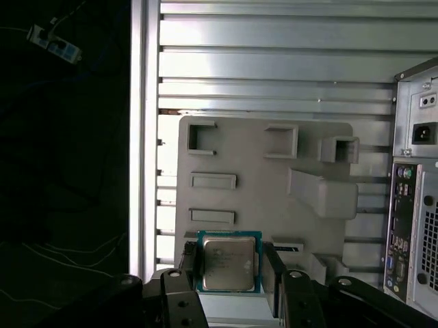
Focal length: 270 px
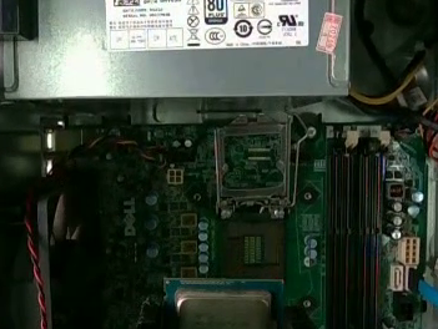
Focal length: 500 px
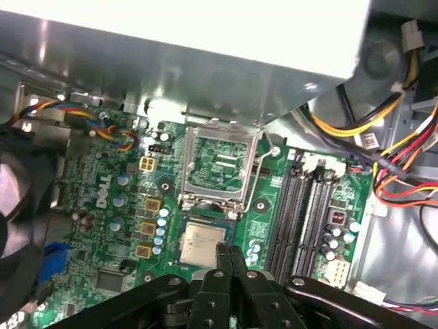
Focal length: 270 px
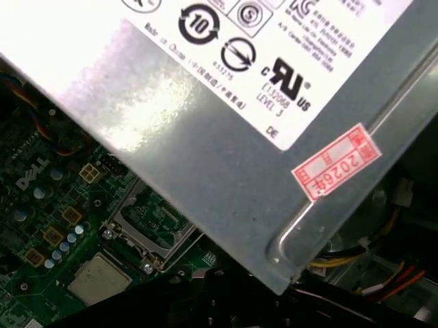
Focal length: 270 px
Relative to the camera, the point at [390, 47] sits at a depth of five centimetres.
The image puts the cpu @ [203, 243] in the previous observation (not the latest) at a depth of twenty-one centimetres.
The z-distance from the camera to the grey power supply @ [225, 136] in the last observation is five centimetres.
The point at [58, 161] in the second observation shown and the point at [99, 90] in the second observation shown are twelve centimetres apart.
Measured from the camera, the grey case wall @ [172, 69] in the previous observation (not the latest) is nine centimetres away.
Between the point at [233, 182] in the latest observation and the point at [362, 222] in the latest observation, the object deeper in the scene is the point at [362, 222] in the latest observation.
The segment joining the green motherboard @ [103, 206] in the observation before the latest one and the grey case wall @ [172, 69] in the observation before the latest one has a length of sixteen centimetres.
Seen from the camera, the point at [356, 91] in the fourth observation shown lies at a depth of five centimetres.
